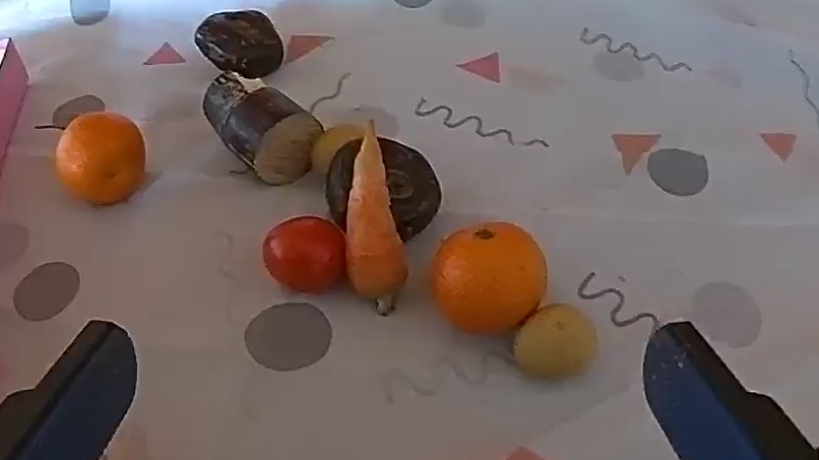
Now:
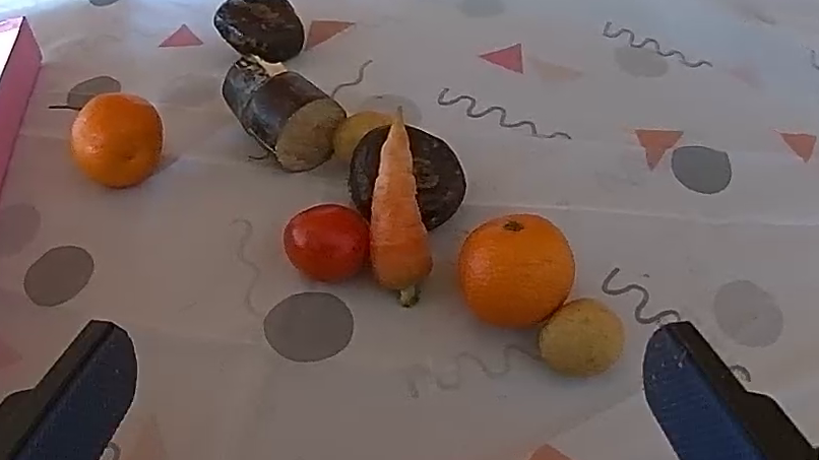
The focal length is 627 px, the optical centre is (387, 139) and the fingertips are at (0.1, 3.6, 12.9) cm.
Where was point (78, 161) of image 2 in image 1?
[64, 180]
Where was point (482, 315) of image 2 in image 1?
[456, 322]
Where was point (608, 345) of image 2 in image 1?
[581, 349]
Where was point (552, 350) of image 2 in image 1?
[526, 355]
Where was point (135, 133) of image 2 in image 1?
[118, 151]
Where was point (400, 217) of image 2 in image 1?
[375, 228]
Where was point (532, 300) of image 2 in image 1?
[505, 306]
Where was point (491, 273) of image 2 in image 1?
[463, 280]
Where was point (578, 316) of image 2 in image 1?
[551, 321]
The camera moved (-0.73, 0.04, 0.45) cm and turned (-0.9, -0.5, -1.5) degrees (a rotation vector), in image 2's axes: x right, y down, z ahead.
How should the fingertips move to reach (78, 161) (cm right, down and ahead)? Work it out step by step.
In image 1: (64, 180)
Lens distortion: too large to triangulate
Depth by eye ≈ 23.7 cm
Right of the camera ≈ -12.8 cm
Down from the camera ≈ 0.9 cm
From the fingertips = (right, down, depth) − fingertips = (-12.8, 0.9, 23.7) − (0.1, 3.6, 12.9) = (-12.9, -2.7, 10.8) cm
If I closed now, would that point be between the fingertips? no
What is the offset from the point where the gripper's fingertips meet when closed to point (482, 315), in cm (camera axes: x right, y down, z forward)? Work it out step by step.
In image 1: (456, 322)
Lens distortion: small
With the camera's turn undone = (456, 322) rotated by (0.9, 0.5, 1.5) degrees = (457, 313)
Shift in x = 457 − 482 = -25 px
Pixels from centre = 457 − 387 = 70 px
Depth = (focal length × move right − pixels from centre × move ahead) ÷ shift = (627 × (-0.73) − 70 × 0.45) ÷ (-25) = (-457.71 − 31.5) ÷ (-25) = -489.21 ÷ (-25) = 19.6 cm
Right of the camera ≈ 3.1 cm
Down from the camera ≈ 5.7 cm
From the fingertips = (right, down, depth) − fingertips = (3.1, 5.7, 19.6) − (0.1, 3.6, 12.9) = (3.0, 2.1, 6.7) cm
If I closed now, would that point be between the fingertips? no
